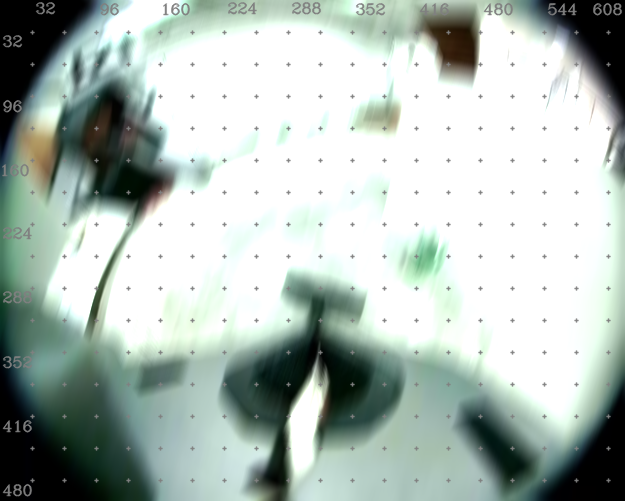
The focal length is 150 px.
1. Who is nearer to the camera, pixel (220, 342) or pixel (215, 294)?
pixel (220, 342)
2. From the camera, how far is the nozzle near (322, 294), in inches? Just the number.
16.4
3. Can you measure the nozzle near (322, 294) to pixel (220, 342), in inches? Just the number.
15.7
